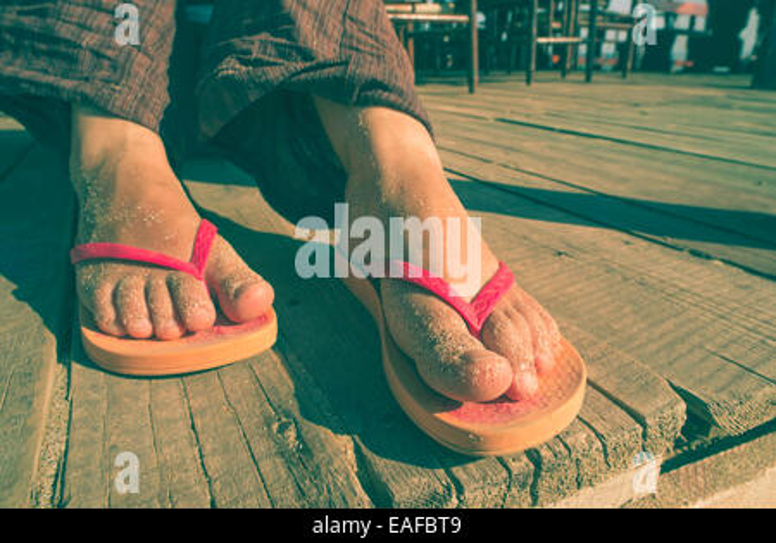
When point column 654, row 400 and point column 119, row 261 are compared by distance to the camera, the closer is point column 654, row 400.
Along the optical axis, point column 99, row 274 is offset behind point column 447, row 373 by 8.8 centimeters.
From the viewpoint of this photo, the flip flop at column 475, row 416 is 33.1 centimeters away.
